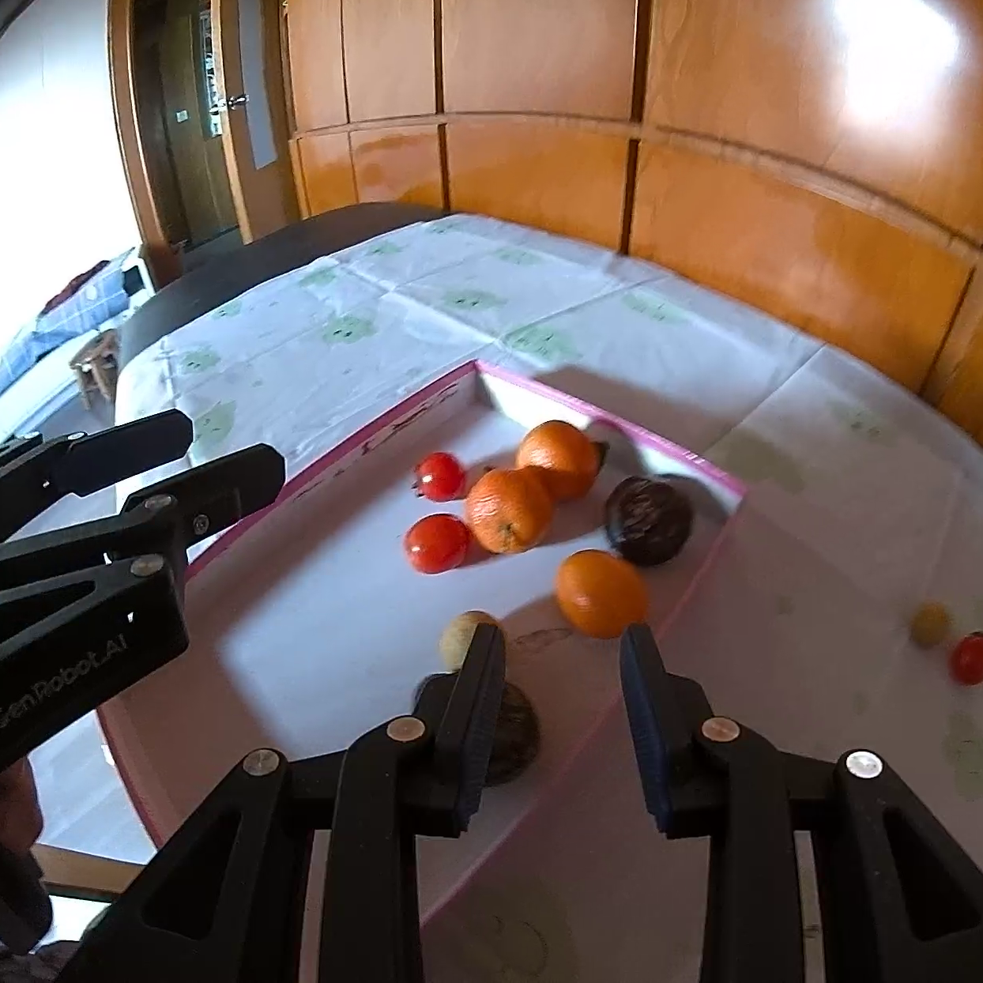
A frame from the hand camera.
If the small tan round fruit at x=451, y=645 were stacked directly on top of the red fruit at x=965, y=667, which way would the small tan round fruit at x=451, y=645 have to shift sideways in the image: right or left?
Answer: Right
Moving the tray at x=315, y=627 away from the photo's centre by pushing: which side is the pusher on, left or right?
Answer: Right
To move the view from the red fruit at x=965, y=667 over to the red tomato at x=438, y=542, should the camera pan right or left?
Answer: Left
